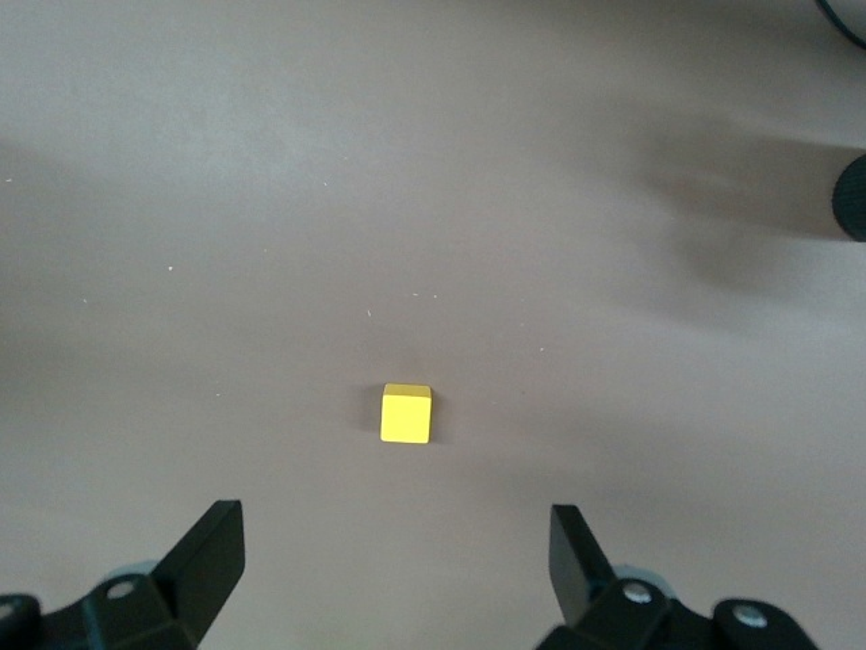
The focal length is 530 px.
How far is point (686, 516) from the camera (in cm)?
60.5
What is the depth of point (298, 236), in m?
0.555
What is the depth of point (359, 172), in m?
0.545
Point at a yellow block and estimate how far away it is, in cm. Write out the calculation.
Location: (407, 402)
Endpoints: (404, 441), (408, 384)
Size in the image = sqrt((408 - 404)^2 + (441 - 384)^2) = 57 px
Real size ≈ 5.9 cm
Depth = focal length * real size / size in the image = 530 * 5.9 / 57 = 54.9 cm
